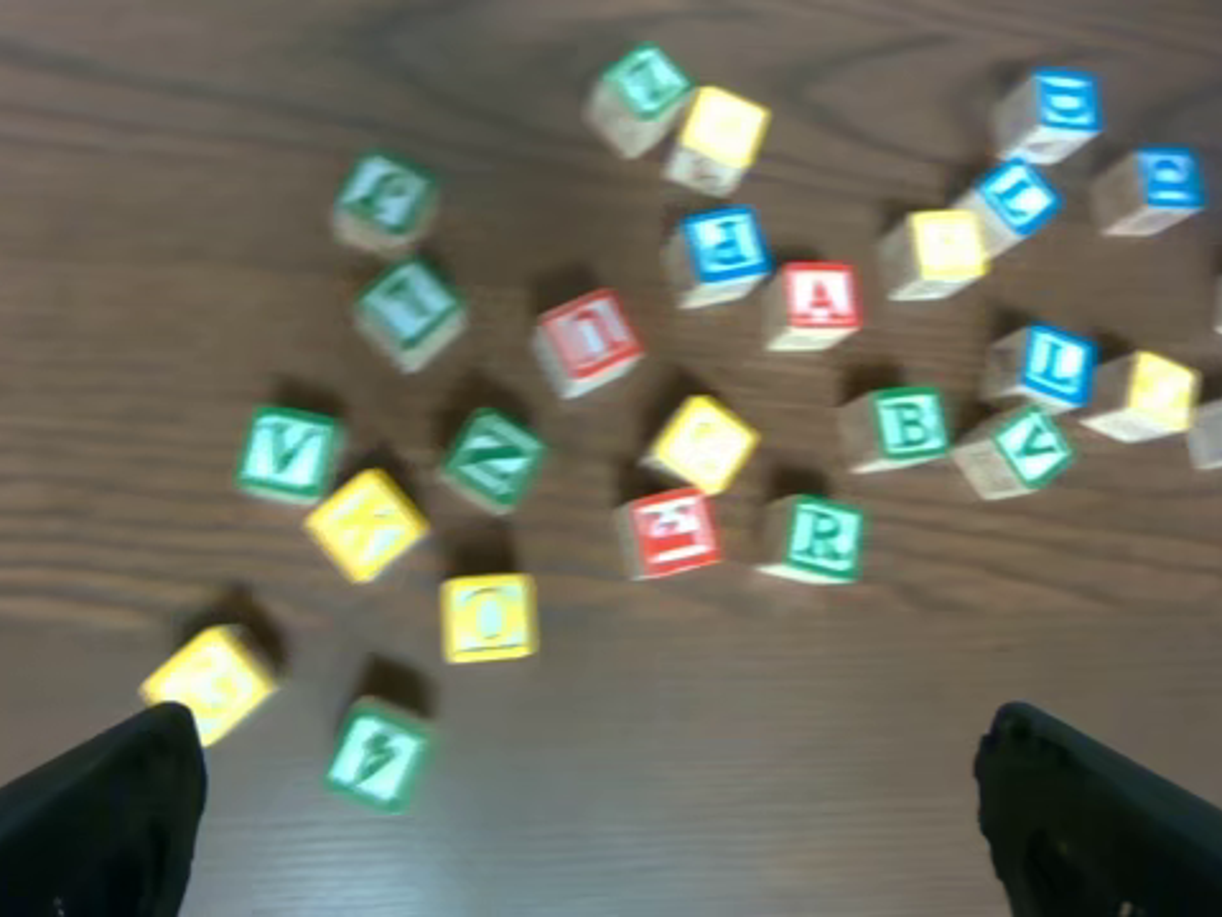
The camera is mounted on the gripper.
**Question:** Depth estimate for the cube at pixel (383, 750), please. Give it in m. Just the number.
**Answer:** 0.286

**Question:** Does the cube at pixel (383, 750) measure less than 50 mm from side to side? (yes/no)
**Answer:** Yes

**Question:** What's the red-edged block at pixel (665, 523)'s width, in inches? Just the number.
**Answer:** 1.3

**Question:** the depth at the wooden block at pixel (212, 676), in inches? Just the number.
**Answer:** 11.0

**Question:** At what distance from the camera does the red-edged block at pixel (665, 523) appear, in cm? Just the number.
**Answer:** 31.6

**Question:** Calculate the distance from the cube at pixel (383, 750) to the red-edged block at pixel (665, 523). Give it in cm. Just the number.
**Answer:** 13.0

